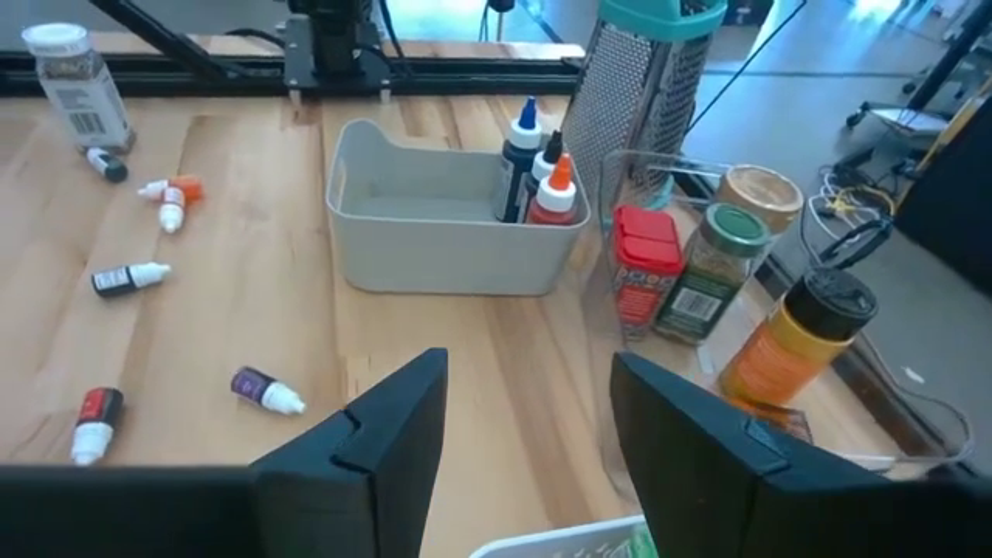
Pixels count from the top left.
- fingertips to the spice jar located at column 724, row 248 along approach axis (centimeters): 23.2
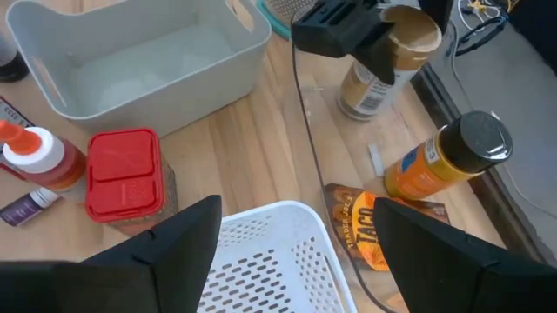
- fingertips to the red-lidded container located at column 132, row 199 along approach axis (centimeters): 6.7
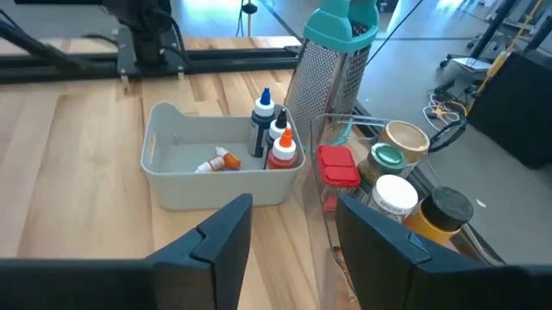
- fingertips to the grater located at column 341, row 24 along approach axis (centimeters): 29.5
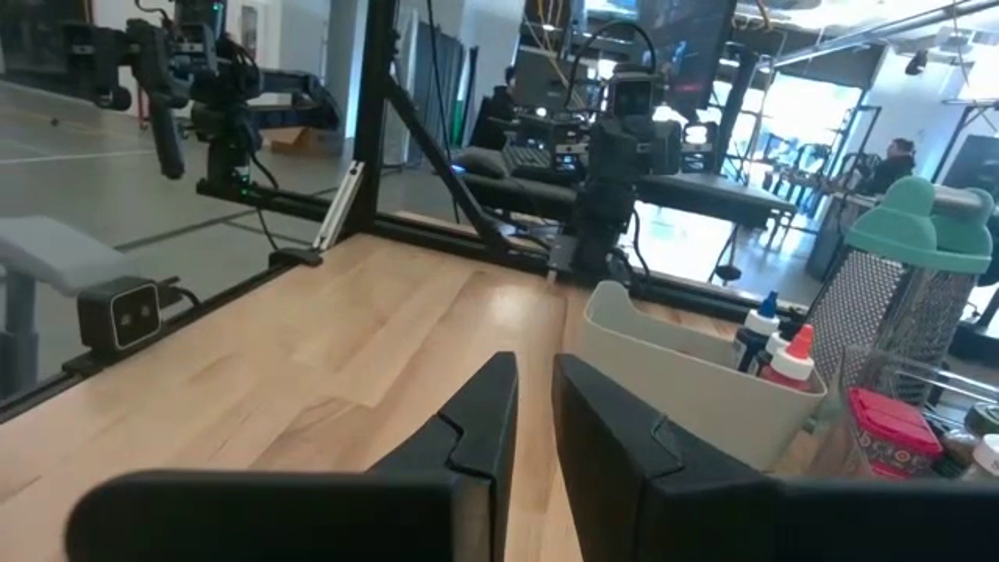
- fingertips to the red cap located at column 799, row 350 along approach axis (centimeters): 25.0
